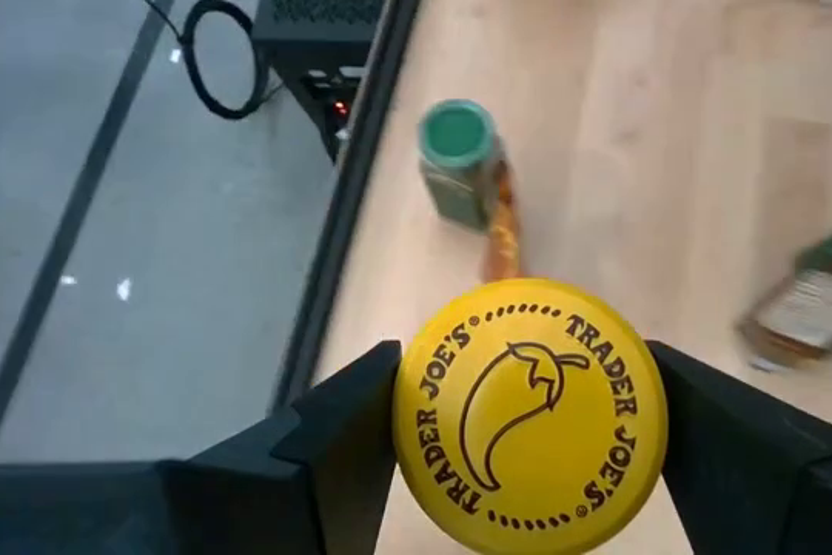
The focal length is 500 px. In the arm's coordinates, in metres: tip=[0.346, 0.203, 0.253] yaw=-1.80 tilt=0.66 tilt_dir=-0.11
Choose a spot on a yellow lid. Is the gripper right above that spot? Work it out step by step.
Yellow lid: at (530, 401)
Going straight down, the gripper lands at: (524, 370)
Error right in the image ~ 0.001 m
Error up in the image ~ -0.009 m
Image right, in the arm's axes = (cos(yaw), sin(yaw)) = (cos(-1.80), sin(-1.80)) = (-0.227, -0.974)
Image up, in the arm's axes = (-sin(yaw), cos(yaw)) = (0.974, -0.227)
Move = error right * image right + error up * image up = 0.001 * (-0.227, -0.974) + (-0.009) * (0.974, -0.227) = (-0.009, 0.001) m
Target = tip + move = (0.346, 0.203) + (-0.009, 0.001) = (0.337, 0.204) m
Distance to move = sqrt((-0.009)**2 + 0.001**2) = 0.009 m
Lined up (within 0.02 m)? 0.009 < 0.02, so yes
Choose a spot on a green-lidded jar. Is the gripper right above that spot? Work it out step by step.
Green-lidded jar: at (462, 156)
Going straight down, the gripper lands at: (524, 370)
Error right in the image ~ -0.033 m
Error up in the image ~ 0.141 m
Image right, in the arm's axes = (cos(yaw), sin(yaw)) = (cos(-1.80), sin(-1.80)) = (-0.227, -0.974)
Image up, in the arm's axes = (-sin(yaw), cos(yaw)) = (0.974, -0.227)
Move = error right * image right + error up * image up = -0.033 * (-0.227, -0.974) + 0.141 * (0.974, -0.227) = (0.145, 0.000) m
Target = tip + move = (0.346, 0.203) + (0.145, 0.000) = (0.491, 0.203) m
Distance to move = sqrt(0.145**2 + 0.000**2) = 0.145 m
Lined up (within 0.02 m)? 0.145 >= 0.02, so no
